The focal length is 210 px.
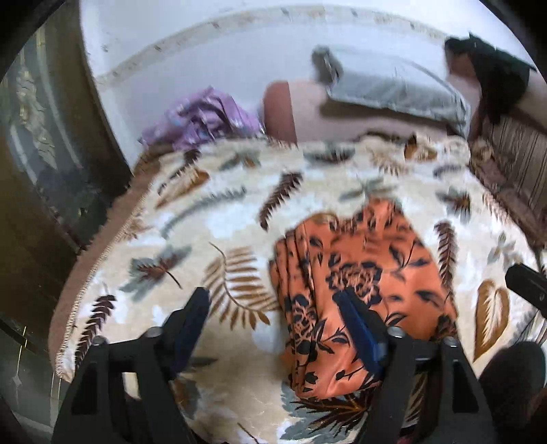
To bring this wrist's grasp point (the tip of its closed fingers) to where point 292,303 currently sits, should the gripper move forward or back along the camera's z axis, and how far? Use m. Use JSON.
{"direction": "forward", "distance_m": 0.105}

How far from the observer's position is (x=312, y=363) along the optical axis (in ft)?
0.56

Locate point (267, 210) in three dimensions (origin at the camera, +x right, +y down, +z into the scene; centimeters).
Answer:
(-1.1, -4.8, 43.6)

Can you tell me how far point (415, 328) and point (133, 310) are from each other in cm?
42.6

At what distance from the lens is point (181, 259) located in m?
0.36

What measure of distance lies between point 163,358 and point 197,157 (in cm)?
67.1

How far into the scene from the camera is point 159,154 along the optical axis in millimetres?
641

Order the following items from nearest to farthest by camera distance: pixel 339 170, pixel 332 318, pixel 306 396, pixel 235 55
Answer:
pixel 306 396
pixel 332 318
pixel 339 170
pixel 235 55

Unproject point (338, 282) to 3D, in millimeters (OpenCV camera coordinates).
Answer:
(78, 57, 234)

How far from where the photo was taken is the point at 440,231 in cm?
33.5

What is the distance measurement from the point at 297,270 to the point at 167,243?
0.29m

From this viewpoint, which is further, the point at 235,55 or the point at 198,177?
the point at 235,55

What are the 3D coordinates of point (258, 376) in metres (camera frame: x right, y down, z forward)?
(-0.017, 0.180, 0.218)

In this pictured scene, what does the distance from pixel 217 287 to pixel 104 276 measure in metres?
0.30

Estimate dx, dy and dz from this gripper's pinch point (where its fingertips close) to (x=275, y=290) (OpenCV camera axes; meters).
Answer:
(0.004, 0.049, 0.173)

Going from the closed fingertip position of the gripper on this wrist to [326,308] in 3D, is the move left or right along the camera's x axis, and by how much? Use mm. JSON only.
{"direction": "right", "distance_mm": 58}

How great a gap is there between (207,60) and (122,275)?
2.992 ft

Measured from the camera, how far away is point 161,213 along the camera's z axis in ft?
1.57

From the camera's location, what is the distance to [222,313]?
28.5 cm

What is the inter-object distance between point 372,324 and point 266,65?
0.98 m

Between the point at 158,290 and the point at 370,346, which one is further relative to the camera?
the point at 158,290

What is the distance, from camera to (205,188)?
52.2cm

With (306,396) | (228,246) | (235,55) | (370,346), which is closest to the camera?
(370,346)

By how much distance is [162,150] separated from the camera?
2.093 ft

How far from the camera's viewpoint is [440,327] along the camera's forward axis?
172 mm

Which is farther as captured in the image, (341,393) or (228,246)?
(228,246)

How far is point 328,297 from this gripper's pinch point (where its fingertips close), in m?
0.12
